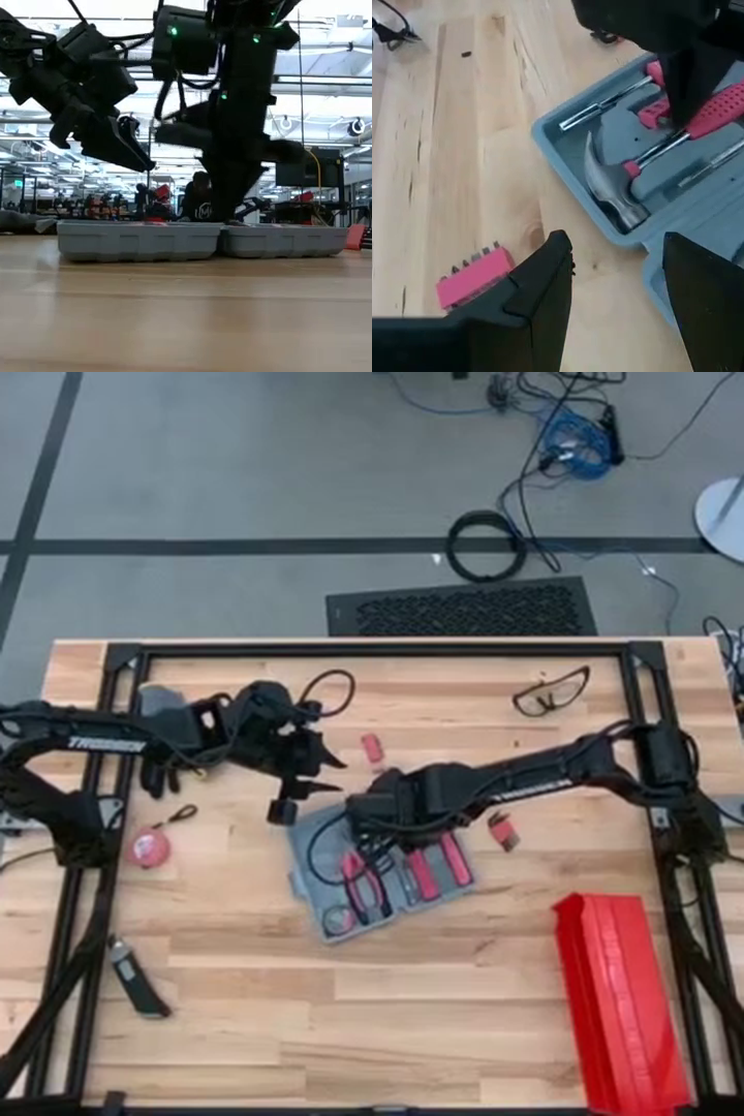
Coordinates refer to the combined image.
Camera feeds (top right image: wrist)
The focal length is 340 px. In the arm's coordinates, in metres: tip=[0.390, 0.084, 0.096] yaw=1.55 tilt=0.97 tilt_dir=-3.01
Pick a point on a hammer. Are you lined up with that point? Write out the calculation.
Hammer: at (616, 186)
Where the gripper would land if lowered straight down: (649, 319)
Gap right in the image ≈ -0.012 m
Gap up in the image ≈ 0.075 m
Image right, in the arm's axes = (cos(yaw), sin(yaw)) = (cos(1.55), sin(1.55)) = (0.021, 1.000)
Image up, in the arm's axes = (-sin(yaw), cos(yaw)) = (-1.000, 0.021)
Move = gap right * image right + gap up * image up = -0.012 * (0.021, 1.000) + 0.075 * (-1.000, 0.021) = (-0.075, -0.010) m
New position = tip + move = (0.390, 0.084) + (-0.075, -0.010) = (0.315, 0.074) m
Distance to move = sqrt((-0.075)^2 + (-0.010)^2) = 0.076 m
Lined up (within 0.02 m)? 0.076 >= 0.02, so no
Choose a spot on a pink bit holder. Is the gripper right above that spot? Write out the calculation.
Pink bit holder: at (472, 274)
Where the gripper would land if lowered straight down: (649, 319)
Gap right in the image ≈ -0.108 m
Gap up in the image ≈ 0.030 m
Image right, in the arm's axes = (cos(yaw), sin(yaw)) = (cos(1.55), sin(1.55)) = (0.021, 1.000)
Image up, in the arm's axes = (-sin(yaw), cos(yaw)) = (-1.000, 0.021)
Move = gap right * image right + gap up * image up = -0.108 * (0.021, 1.000) + 0.030 * (-1.000, 0.021) = (-0.032, -0.107) m
New position = tip + move = (0.390, 0.084) + (-0.032, -0.107) = (0.358, -0.023) m
Distance to move = sqrt((-0.032)^2 + (-0.107)^2) = 0.112 m
Lined up (within 0.02 m)? 0.112 >= 0.02, so no
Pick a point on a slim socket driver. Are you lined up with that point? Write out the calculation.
Slim socket driver: at (596, 108)
Where the gripper would land if lowered straight down: (649, 319)
Gap right in the image ≈ -0.022 m
Gap up in the image ≈ 0.143 m
Image right, in the arm's axes = (cos(yaw), sin(yaw)) = (cos(1.55), sin(1.55)) = (0.021, 1.000)
Image up, in the arm's axes = (-sin(yaw), cos(yaw)) = (-1.000, 0.021)
Move = gap right * image right + gap up * image up = -0.022 * (0.021, 1.000) + 0.143 * (-1.000, 0.021) = (-0.143, -0.019) m
New position = tip + move = (0.390, 0.084) + (-0.143, -0.019) = (0.247, 0.065) m
Distance to move = sqrt((-0.143)^2 + (-0.019)^2) = 0.144 m
Lined up (within 0.02 m)? 0.144 >= 0.02, so no
